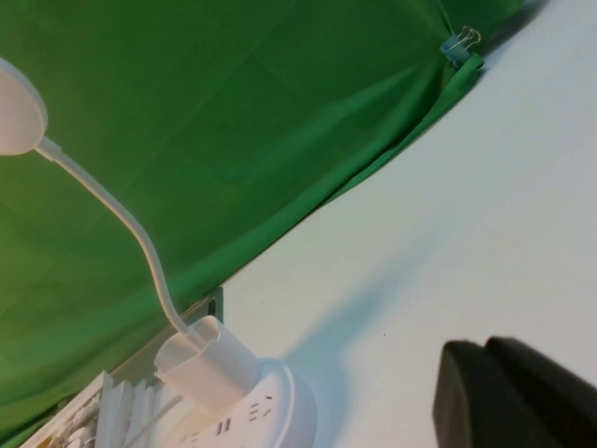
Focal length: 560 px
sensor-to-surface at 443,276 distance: 17.3 inches
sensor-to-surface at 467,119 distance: 23.2 inches
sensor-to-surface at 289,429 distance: 15.4 inches
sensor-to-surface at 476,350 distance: 4.5 inches
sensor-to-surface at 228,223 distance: 26.0 inches
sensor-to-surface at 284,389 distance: 16.4 inches
